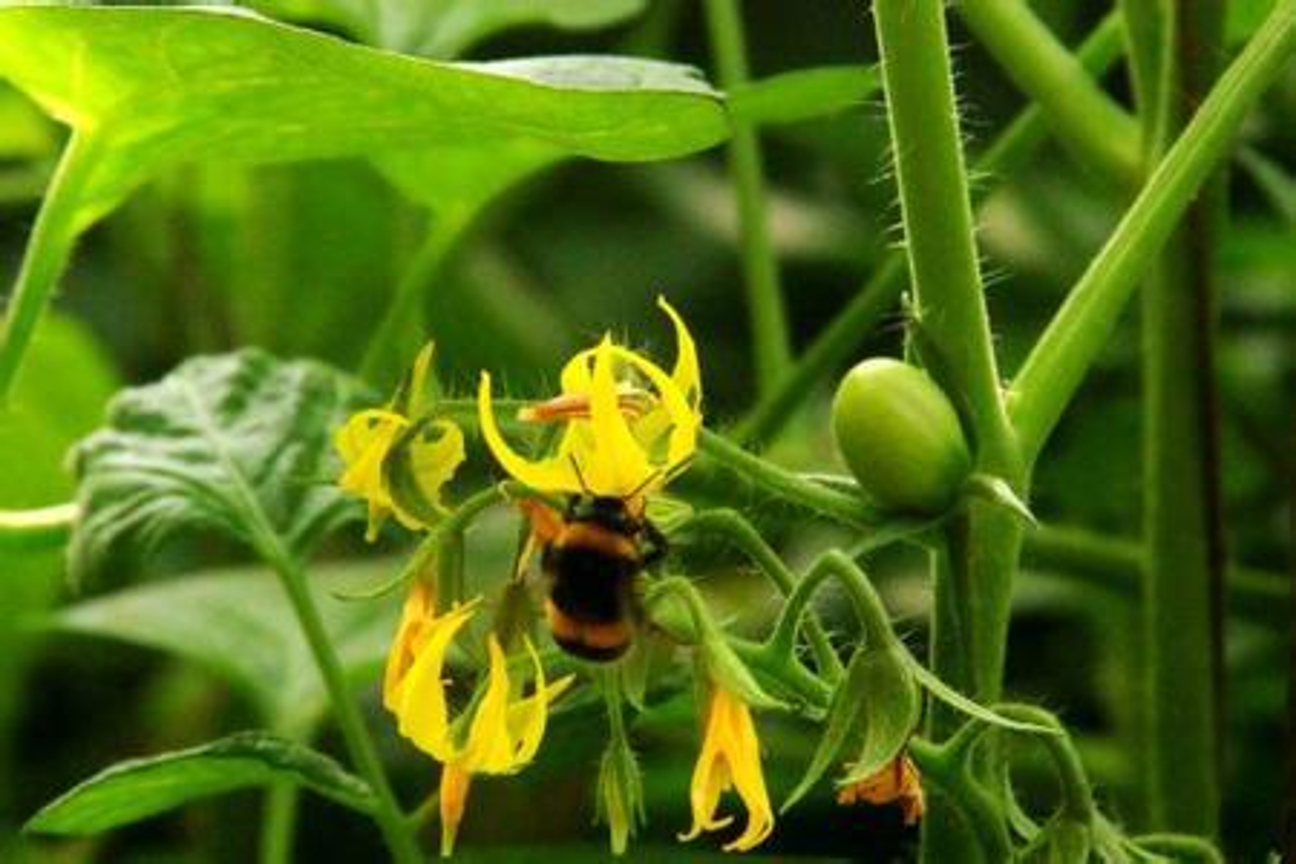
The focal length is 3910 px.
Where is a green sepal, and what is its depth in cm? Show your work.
Position in the image: (836, 727)
Edges: (787, 810), (868, 652)
Apparent size = sqrt((868 - 787)**2 + (810 - 652)**2) = 178 px
Real size ~ 1.8 cm
Distance = focal length * real size / apparent size = 3910 * 1.8 / 178 = 39.5 cm
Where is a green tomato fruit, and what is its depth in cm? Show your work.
Position in the image: (900, 436)
Edges: (859, 364), (943, 511)
Apparent size = sqrt((943 - 859)**2 + (511 - 364)**2) = 169 px
Real size ~ 1.8 cm
Distance = focal length * real size / apparent size = 3910 * 1.8 / 169 = 41.6 cm
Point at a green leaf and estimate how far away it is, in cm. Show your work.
Position in the image: (194, 781)
Edges: (24, 828), (364, 781)
Apparent size = sqrt((364 - 24)**2 + (828 - 781)**2) = 343 px
Real size ~ 4.3 cm
Distance = focal length * real size / apparent size = 3910 * 4.3 / 343 = 49.0 cm
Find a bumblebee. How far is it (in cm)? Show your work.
Position in the image: (594, 571)
Edges: (594, 496), (594, 660)
Apparent size = 660 - 496 = 164 px
Real size ~ 1.7 cm
Distance = focal length * real size / apparent size = 3910 * 1.7 / 164 = 40.5 cm
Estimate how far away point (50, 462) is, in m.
0.648
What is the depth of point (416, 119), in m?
0.454
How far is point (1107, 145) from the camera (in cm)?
52.0
